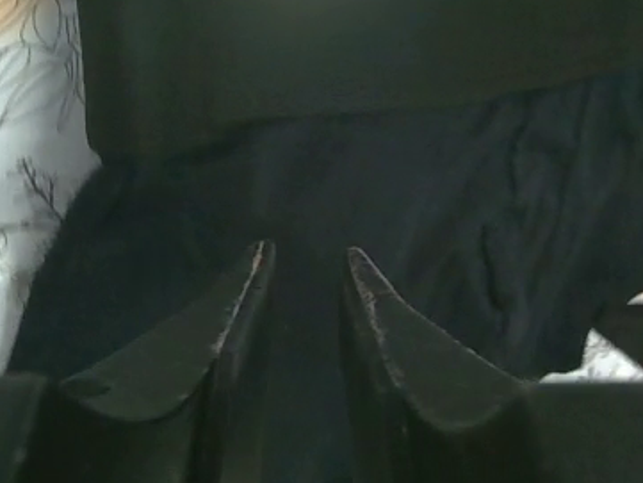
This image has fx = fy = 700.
**The fabric at (414, 81) and the spot at pixel (45, 300): which of them is farther from the lens?
a: the fabric at (414, 81)
b: the spot at pixel (45, 300)**
a

**For my depth test, please say which of the spot at pixel (349, 56) and the spot at pixel (125, 20) is the farther object.
a: the spot at pixel (125, 20)
b: the spot at pixel (349, 56)**
b

**is the spot at pixel (105, 43) more distant from the lens than the spot at pixel (232, 339)
a: No
b: Yes**
b

**Guess how far the spot at pixel (9, 300) is from the lens.
a: 1485mm
b: 704mm
c: 159mm
d: 334mm**
c

**From where this photo was taken, how far away is the spot at pixel (95, 212)?
a: 162mm
b: 97mm
c: 58mm
d: 270mm**
a

